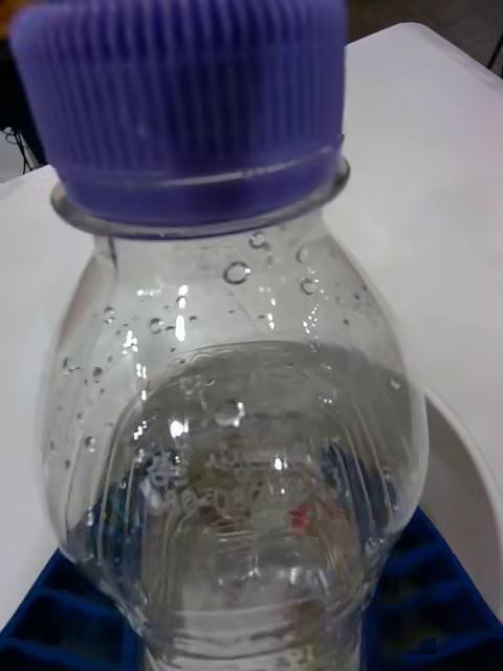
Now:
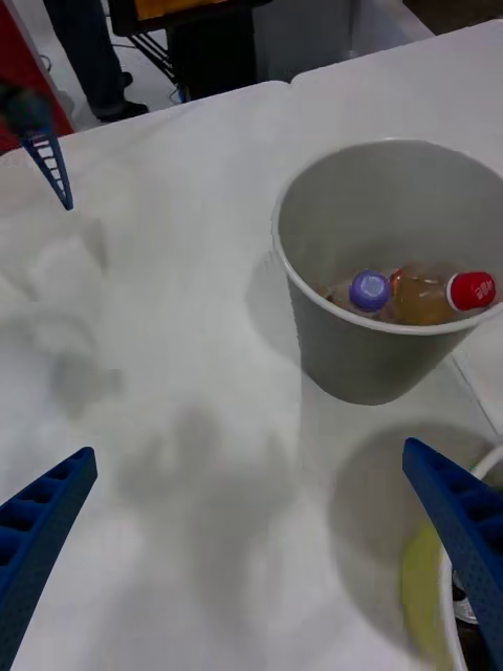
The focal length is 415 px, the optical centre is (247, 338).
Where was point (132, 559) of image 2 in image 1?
out of view
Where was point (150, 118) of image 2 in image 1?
out of view
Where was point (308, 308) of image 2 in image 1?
out of view
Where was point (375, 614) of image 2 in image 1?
out of view
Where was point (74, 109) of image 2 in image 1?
out of view
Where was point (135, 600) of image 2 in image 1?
out of view
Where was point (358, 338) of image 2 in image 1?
out of view
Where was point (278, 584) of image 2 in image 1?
out of view
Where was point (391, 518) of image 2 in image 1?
out of view
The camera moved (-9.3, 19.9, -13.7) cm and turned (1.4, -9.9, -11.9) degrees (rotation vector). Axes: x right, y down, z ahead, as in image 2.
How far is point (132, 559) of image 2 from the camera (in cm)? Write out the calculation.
Same point in image 1: out of view, so can't triangulate
Depth by eye ~ 43.0 cm
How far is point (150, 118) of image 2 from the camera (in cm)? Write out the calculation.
Same point in image 1: out of view, so can't triangulate
Depth by eye ~ 78.0 cm
